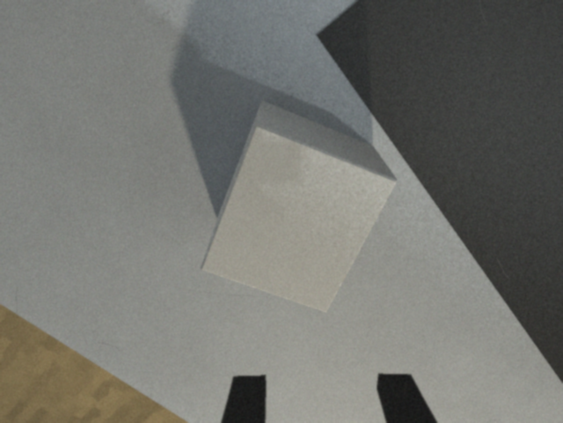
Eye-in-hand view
(1) Tell me how far into the scene the surface at (54, 298) sits, measured from the camera. [cm]
Solution: 23.7 centimetres
(2) Need depth of the surface at (347, 251) from the camera. [cm]
Solution: 17.0 centimetres
(3) What's the distance from my viewpoint to the box at (297, 208)? [cm]
Solution: 16.3 centimetres
(4) what is distance of the surface at (40, 213) to the camera
[cm]
Solution: 21.7 centimetres
(5) Estimate how far from the lens the surface at (348, 372) is. [cm]
Solution: 25.7 centimetres
(6) How far apart are the box at (297, 208) and the surface at (54, 298) in real space, point to point? [cm]
Solution: 15.7 centimetres
(7) Say the depth of the surface at (338, 413). [cm]
Solution: 27.0 centimetres
